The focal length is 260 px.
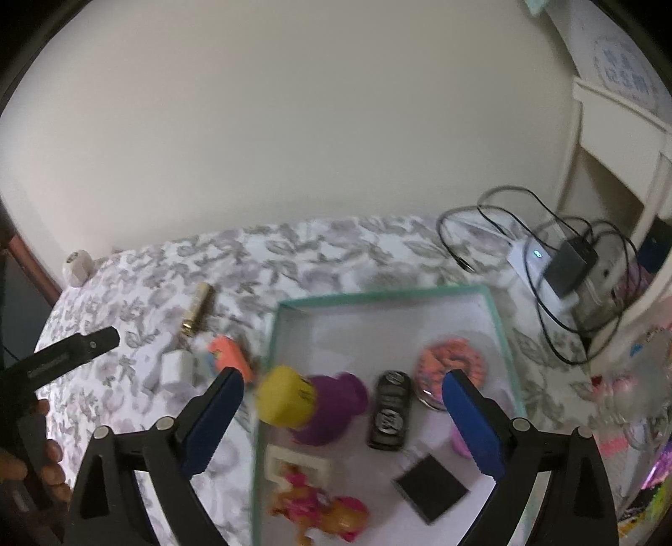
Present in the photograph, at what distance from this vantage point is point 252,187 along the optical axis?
1.330ft

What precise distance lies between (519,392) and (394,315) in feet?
0.498

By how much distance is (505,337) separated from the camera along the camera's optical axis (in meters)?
0.206

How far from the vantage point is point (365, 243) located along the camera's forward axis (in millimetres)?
354

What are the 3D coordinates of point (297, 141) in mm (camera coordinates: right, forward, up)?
(-65, 342, 236)

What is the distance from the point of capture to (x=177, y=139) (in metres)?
0.328

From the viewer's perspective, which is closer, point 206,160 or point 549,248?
point 549,248

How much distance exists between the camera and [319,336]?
0.270 meters

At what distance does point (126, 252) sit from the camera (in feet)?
1.616

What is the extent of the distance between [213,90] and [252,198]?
0.706 ft

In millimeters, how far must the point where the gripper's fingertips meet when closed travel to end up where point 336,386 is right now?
50

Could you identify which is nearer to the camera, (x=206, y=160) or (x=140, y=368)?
(x=140, y=368)

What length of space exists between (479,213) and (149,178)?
63.3 cm

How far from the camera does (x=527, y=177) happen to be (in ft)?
1.059

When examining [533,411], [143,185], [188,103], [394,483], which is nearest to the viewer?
[394,483]

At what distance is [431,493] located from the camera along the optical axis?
0.140 metres

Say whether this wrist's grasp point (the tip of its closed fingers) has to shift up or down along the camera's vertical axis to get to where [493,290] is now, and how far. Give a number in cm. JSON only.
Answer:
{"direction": "up", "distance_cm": 4.3}

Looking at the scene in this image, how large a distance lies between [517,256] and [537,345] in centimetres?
12.0

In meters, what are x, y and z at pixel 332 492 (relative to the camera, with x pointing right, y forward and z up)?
(-0.007, 0.173, -0.166)

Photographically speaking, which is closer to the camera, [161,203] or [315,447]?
[315,447]

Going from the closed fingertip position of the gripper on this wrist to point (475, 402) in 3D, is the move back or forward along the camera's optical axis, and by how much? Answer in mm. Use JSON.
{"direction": "back", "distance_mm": 51}

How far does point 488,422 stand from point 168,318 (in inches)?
15.72

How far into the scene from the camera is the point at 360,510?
0.455 feet

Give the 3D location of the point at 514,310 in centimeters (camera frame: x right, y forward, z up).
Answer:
(20.4, 25.3, -1.7)

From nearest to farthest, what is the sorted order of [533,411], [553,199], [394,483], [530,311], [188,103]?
1. [394,483]
2. [533,411]
3. [530,311]
4. [188,103]
5. [553,199]

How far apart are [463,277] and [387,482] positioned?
24.1 centimetres

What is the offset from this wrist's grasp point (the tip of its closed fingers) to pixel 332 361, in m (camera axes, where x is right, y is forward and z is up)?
(-0.009, 0.122, -0.029)
